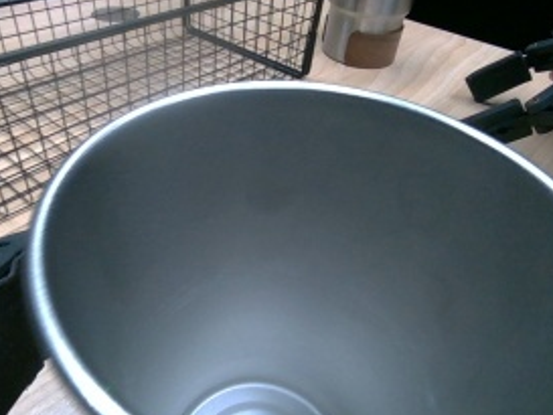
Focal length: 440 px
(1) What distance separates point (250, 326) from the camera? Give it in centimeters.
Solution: It's roughly 12.4 cm from the lens.
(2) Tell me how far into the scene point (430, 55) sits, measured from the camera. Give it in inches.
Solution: It's 17.3 in away.
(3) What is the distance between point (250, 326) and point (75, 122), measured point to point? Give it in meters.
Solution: Roughly 0.216 m in a straight line.
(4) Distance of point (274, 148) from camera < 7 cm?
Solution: Nope.
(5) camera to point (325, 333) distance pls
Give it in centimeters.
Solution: The camera is 12.3 cm from point (325, 333).
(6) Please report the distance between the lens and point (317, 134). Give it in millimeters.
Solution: Point (317, 134) sits about 101 mm away.
